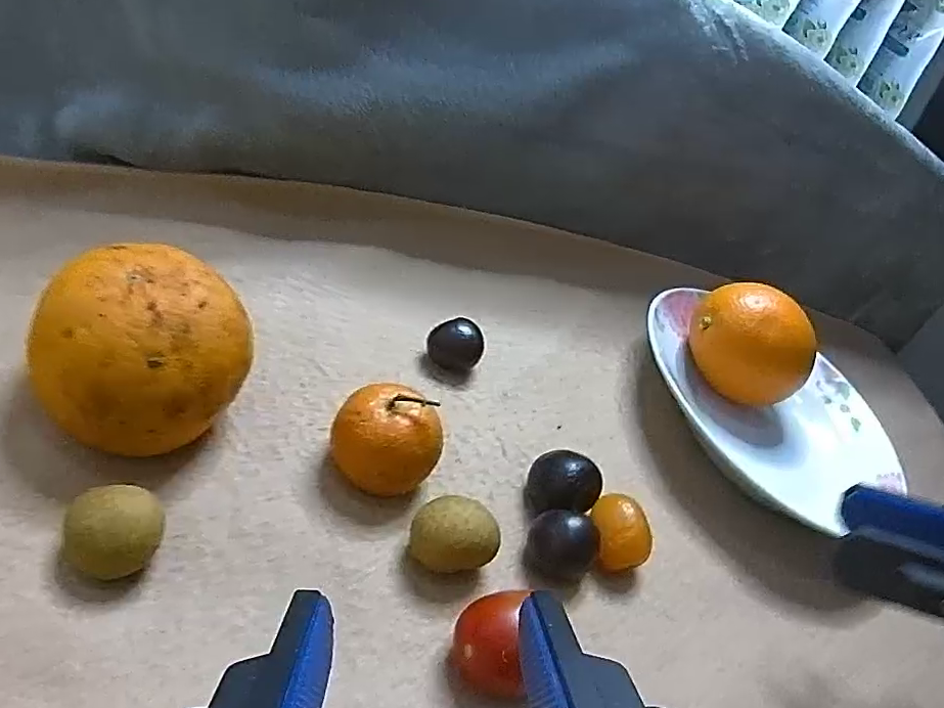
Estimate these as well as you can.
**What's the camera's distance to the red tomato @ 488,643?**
approx. 0.162 m

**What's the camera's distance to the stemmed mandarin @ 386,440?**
approx. 0.193 m

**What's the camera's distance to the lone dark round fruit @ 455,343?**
approx. 0.254 m

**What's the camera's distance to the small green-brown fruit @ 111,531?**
approx. 0.151 m

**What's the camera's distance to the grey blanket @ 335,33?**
approx. 0.235 m

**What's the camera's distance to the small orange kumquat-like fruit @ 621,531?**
approx. 0.209 m

